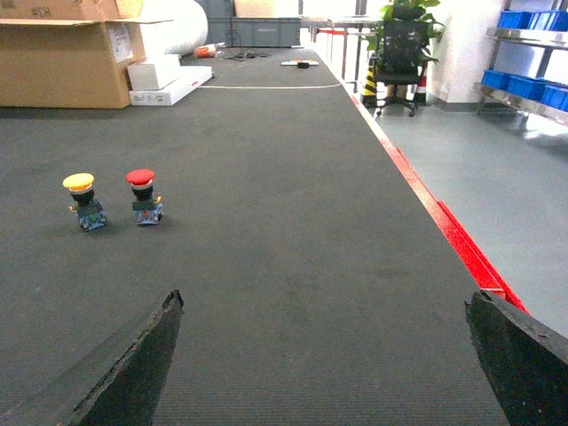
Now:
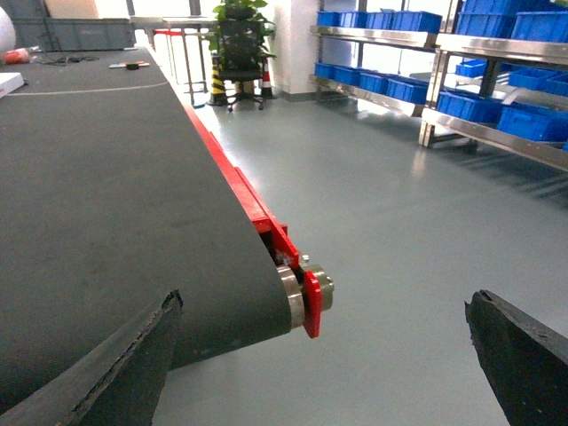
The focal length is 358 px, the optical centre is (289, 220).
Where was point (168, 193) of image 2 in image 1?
[363, 223]
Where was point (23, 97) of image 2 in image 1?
[211, 89]
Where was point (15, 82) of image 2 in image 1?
[206, 75]
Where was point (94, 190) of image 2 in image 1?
[283, 204]
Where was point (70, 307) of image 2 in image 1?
[274, 368]
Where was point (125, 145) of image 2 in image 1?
[307, 152]
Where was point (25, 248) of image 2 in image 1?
[222, 266]
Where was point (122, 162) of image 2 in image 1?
[306, 174]
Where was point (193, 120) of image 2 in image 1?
[376, 131]
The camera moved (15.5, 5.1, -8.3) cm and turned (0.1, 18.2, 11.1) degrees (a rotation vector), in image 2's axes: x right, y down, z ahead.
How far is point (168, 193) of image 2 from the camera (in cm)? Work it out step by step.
In image 1: (363, 223)
Lens distortion: small
With the camera's turn undone = (363, 223) rotated by (-0.1, -18.2, -11.1) degrees = (248, 220)
Disparity in x = 248 − 168 = 80 px
Pixels from centre = 248 − 289 = -41 px
Depth = (focal length × move right − pixels from centre × move ahead) / disparity = (358 × 15.5 − (-41) × (-8.3)) / 80 = (5549 − 340.3) / 80 = 5208.7 / 80 = 65.1 cm
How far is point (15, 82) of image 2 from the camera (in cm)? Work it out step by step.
In image 1: (206, 75)
Lens distortion: small
With the camera's turn undone = (206, 75) rotated by (-0.1, -18.2, -11.1) degrees = (40, 87)
Disparity in x = 40 − 15 = 25 px
Pixels from centre = 40 − 289 = -249 px
Depth = (focal length × move right − pixels from centre × move ahead) / disparity = (358 × 15.5 − (-249) × (-8.3)) / 25 = (5549 − 2066.7) / 25 = 3482.3 / 25 = 139.3 cm
